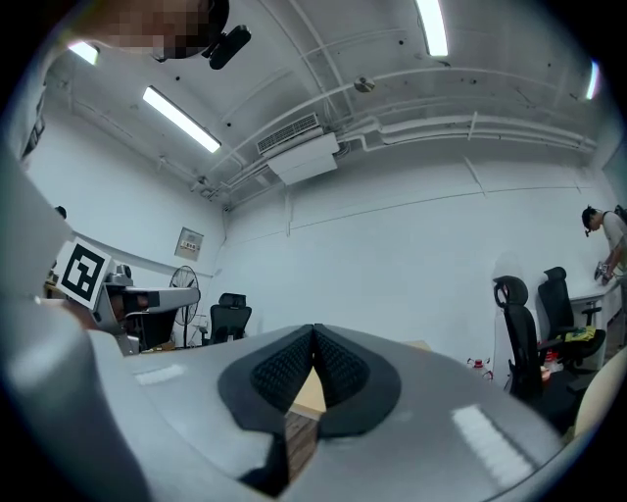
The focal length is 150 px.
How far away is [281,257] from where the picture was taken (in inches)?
82.61

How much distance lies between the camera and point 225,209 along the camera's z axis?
123.02 inches

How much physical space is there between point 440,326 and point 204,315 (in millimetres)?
3623

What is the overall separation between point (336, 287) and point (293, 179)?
1.715m

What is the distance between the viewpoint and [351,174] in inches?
80.39

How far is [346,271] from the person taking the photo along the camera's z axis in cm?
160.4

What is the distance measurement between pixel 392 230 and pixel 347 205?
68.4cm

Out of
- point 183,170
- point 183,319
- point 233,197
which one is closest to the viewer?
point 183,319

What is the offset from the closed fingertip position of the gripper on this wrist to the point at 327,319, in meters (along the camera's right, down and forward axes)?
(0.171, 0.687, 1.405)

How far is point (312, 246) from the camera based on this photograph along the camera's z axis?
1.922 metres

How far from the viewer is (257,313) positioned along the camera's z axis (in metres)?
1.976

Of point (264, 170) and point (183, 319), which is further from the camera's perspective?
point (264, 170)

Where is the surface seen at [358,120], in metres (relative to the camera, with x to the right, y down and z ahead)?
(0.578, -1.659, 1.473)

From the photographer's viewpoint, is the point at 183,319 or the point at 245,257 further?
the point at 245,257

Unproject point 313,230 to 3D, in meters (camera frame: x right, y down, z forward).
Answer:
(0.006, -0.271, 2.005)

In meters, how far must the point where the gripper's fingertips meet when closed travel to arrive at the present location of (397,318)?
1.485

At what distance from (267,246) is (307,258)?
781 mm

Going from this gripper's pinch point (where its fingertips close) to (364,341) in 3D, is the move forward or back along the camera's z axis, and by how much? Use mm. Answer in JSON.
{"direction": "back", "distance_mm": 28}

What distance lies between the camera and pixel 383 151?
74.86 inches

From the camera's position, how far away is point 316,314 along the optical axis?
1.585m

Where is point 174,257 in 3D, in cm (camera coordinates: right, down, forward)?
(-245.0, 11.8, 207.0)

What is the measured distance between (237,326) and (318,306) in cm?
109.3

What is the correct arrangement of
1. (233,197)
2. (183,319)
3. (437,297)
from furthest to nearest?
(233,197) → (183,319) → (437,297)

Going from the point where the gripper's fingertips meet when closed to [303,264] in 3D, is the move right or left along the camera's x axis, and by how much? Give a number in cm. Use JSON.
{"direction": "left", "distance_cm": 11.4}

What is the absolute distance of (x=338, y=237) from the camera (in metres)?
1.791

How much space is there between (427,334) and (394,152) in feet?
7.794

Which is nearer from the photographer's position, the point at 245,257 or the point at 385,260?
the point at 385,260
